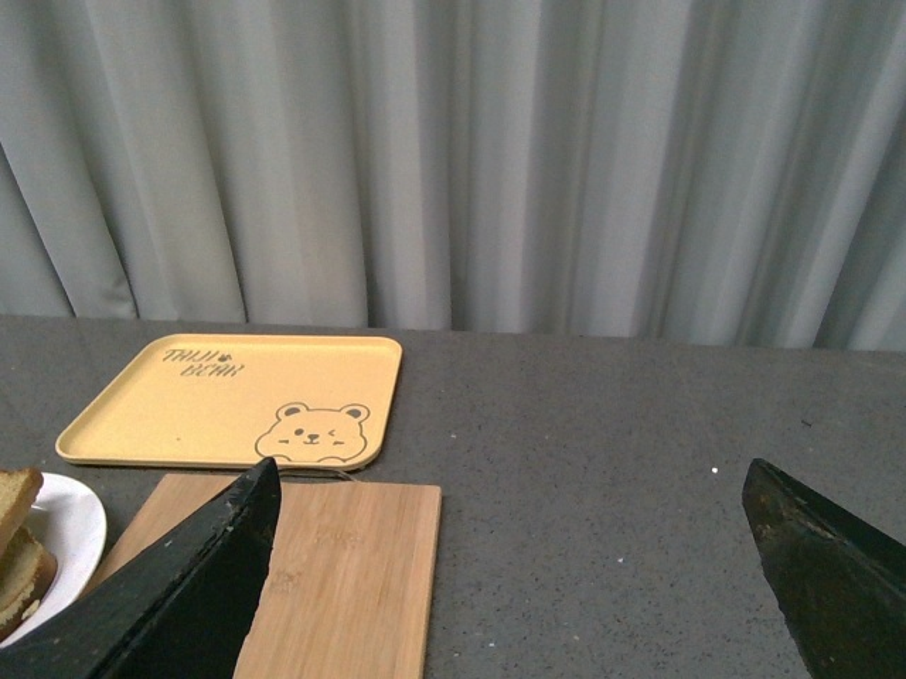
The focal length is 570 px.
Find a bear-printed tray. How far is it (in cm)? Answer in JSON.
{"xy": [200, 399], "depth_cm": 59.3}
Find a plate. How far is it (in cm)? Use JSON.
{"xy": [67, 519], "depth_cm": 42.9}
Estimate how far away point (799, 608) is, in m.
0.09
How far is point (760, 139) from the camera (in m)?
0.59
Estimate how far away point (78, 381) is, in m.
0.63
